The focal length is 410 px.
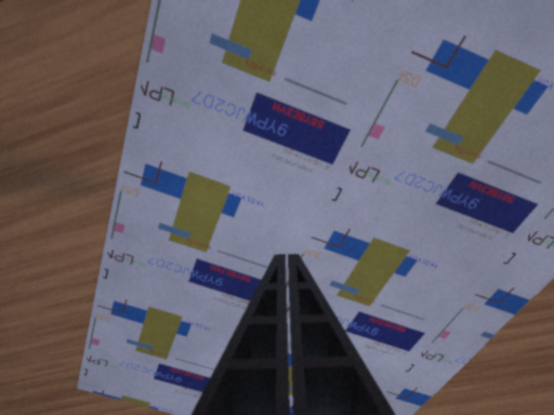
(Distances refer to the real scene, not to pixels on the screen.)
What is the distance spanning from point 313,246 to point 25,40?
14.5cm

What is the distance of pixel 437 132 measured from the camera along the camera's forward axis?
16.2 centimetres

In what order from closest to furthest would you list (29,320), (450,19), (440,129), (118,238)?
(450,19) < (440,129) < (118,238) < (29,320)

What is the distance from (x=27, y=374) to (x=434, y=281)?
259mm

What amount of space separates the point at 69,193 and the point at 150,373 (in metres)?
0.131

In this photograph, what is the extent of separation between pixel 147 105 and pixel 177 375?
17.4cm

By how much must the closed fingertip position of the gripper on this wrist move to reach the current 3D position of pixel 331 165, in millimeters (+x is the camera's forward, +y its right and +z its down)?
(20, 19, -41)

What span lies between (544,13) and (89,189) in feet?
0.631

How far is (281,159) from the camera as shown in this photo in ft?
0.565

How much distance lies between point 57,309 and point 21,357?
0.188 feet

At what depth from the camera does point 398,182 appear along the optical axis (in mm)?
175

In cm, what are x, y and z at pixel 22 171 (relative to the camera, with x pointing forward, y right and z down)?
(18.3, -11.5, -1.6)

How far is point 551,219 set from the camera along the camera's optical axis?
0.180 m

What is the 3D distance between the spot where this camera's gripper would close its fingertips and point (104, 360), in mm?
165

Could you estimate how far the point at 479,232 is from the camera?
0.186 metres

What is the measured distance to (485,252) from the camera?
19.2cm

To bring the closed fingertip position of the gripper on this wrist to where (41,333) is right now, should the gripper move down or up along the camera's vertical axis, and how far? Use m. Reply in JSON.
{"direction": "down", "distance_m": 0.052}

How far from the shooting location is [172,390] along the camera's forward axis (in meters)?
0.264

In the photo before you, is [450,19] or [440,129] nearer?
[450,19]

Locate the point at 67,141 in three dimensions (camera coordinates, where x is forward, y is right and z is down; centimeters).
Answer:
(17.3, -8.9, -2.8)

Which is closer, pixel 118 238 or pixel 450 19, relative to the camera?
pixel 450 19

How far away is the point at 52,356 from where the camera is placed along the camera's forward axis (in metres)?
0.252

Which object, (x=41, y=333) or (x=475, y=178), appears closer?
(x=475, y=178)

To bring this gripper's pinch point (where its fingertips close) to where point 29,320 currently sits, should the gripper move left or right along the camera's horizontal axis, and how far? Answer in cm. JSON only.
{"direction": "left", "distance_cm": 14.7}

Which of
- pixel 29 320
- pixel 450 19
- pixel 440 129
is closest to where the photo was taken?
pixel 450 19

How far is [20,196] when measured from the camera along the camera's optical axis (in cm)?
19.0

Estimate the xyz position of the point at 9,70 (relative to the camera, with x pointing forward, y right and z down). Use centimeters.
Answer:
(15.9, -10.5, -5.4)
